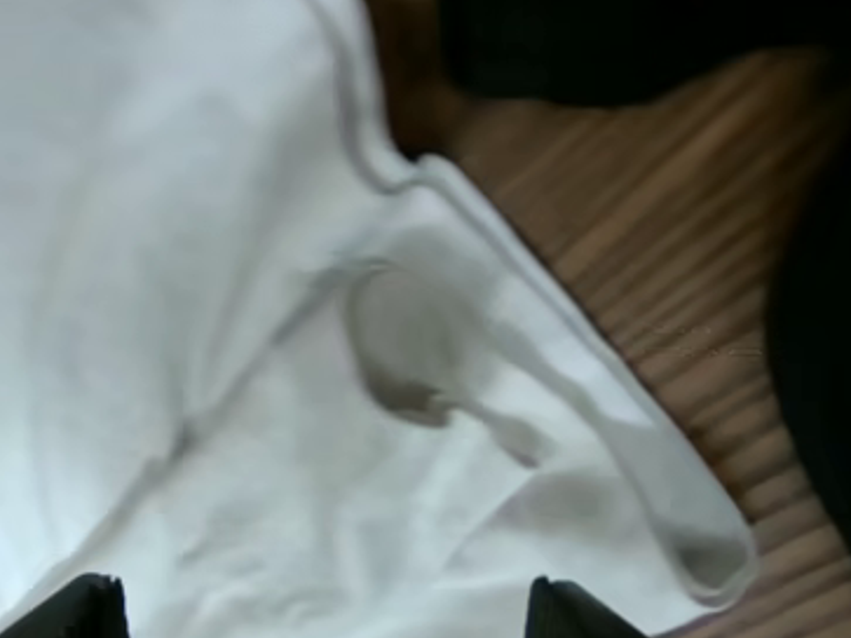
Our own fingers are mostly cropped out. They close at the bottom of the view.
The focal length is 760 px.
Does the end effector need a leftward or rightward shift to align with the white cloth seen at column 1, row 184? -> Left.
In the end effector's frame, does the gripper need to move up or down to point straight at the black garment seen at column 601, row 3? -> Up.
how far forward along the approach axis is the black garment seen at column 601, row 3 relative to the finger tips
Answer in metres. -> Around 0.047 metres.
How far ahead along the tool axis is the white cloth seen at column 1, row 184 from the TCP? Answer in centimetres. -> Around 10.8 centimetres.
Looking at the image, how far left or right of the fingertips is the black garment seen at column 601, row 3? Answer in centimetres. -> 3.9 centimetres right.
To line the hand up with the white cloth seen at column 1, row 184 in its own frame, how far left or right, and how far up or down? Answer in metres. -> 0.078 metres left, then 0.028 metres up.
